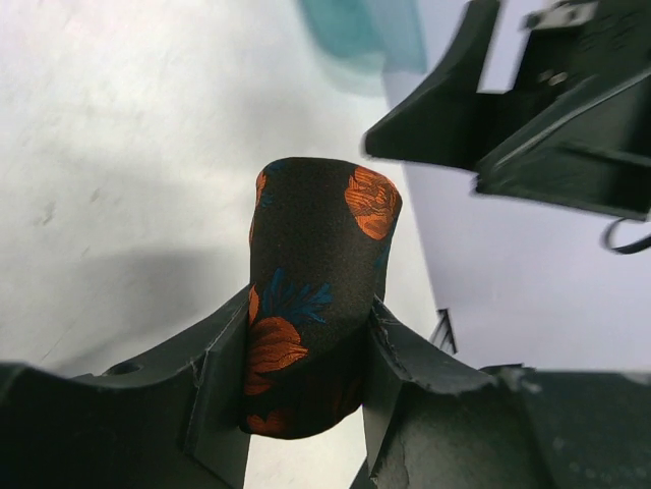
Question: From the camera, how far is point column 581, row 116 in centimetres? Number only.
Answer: 15

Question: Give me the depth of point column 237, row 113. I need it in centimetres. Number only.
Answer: 31

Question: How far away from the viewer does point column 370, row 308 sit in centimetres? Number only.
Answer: 12

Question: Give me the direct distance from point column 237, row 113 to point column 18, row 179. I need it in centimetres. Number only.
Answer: 17

